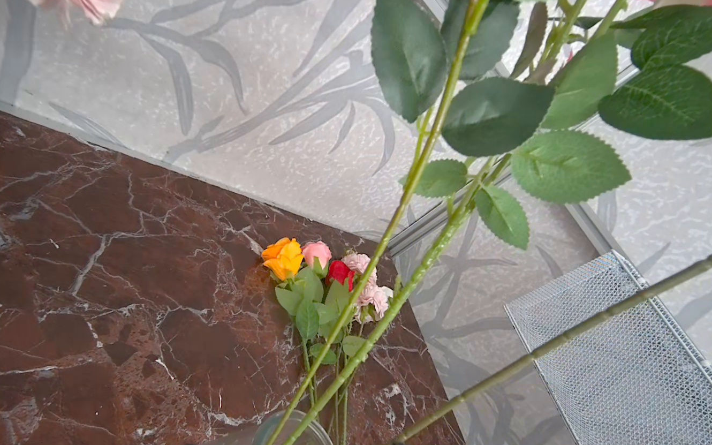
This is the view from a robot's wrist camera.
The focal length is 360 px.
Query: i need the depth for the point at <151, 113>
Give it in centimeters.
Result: 47.9 cm
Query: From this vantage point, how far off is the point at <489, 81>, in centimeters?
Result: 16.3 cm
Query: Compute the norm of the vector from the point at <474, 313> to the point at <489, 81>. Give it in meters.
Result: 0.743 m
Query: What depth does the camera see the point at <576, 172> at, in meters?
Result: 0.164 m
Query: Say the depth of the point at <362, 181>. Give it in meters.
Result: 0.763 m
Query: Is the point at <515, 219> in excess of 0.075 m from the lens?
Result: yes
